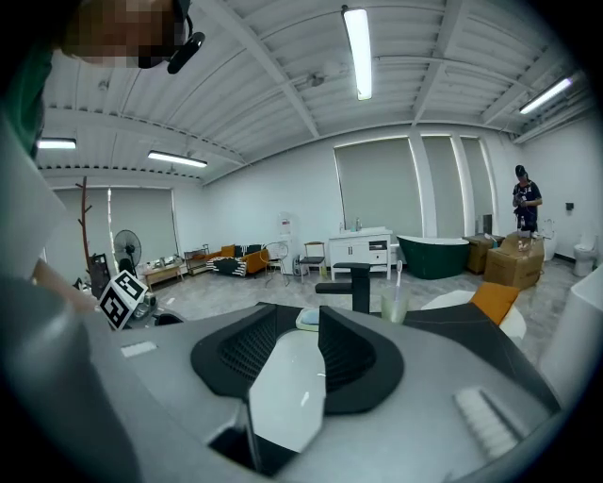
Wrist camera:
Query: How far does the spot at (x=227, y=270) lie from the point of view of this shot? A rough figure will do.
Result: 3.1 metres
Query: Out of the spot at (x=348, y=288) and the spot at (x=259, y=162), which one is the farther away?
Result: The spot at (x=259, y=162)
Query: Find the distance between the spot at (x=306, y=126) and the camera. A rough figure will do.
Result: 2.3 metres
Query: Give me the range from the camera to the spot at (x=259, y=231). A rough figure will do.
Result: 3.4 metres
